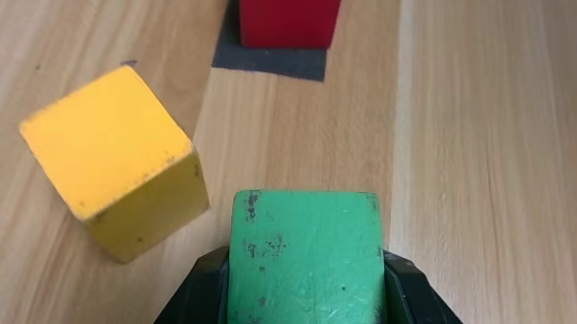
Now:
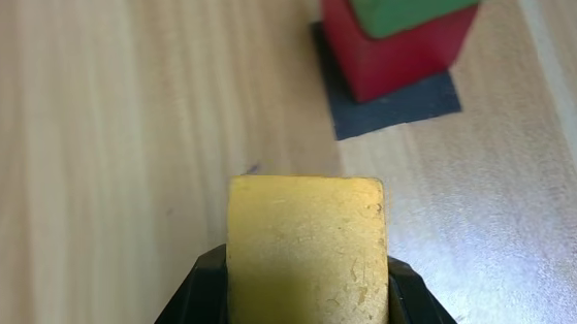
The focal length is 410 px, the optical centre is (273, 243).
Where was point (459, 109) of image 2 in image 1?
[321, 80]
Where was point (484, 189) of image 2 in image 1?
[314, 144]
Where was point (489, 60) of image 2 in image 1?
[361, 55]
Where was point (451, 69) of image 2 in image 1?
[327, 50]
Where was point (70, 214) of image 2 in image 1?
out of view
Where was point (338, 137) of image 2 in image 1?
[213, 64]
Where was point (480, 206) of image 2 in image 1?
[305, 156]
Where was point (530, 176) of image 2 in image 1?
[355, 147]
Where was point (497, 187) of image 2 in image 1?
[325, 146]
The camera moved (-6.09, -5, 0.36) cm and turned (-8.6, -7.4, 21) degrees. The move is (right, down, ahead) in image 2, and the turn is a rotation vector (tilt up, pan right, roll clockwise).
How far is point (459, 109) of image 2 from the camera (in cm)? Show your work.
Same point in image 1: (321, 80)
Lens distortion: small
Corrected for the turn = (321, 80) rotated by (8.6, 7.4, -21) degrees = (301, -16)
Parallax in x = 301 - 459 = -158 px
Pixels from centre = 301 - 273 = 28 px
Depth = (focal length * move right - pixels from centre * move ahead) / parallax = (410 * (-6.09) - 28 * 0.36) / (-158) = (-2496.9 - 10.08) / (-158) = -2506.98 / (-158) = 15.9 cm
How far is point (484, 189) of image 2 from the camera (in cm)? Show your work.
Same point in image 1: (314, 144)
Lens distortion: small
Corrected for the turn = (314, 144) rotated by (8.6, 7.4, -21) degrees = (318, 56)
Parallax in x = 318 - 484 = -166 px
Pixels from centre = 318 - 273 = 45 px
Depth = (focal length * move right - pixels from centre * move ahead) / parallax = (410 * (-6.09) - 45 * 0.36) / (-166) = (-2496.9 - 16.2) / (-166) = -2513.1 / (-166) = 15.1 cm
